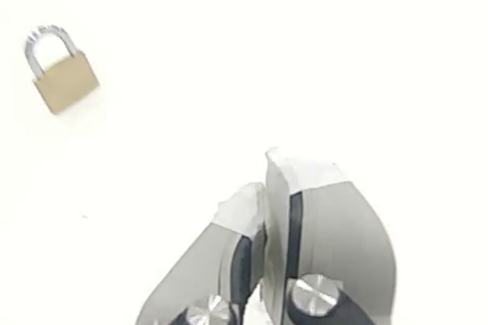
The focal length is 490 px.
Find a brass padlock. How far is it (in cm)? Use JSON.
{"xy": [67, 78], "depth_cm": 37.7}
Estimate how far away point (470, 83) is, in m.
0.326
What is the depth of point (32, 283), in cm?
27.5
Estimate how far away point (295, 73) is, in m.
0.364
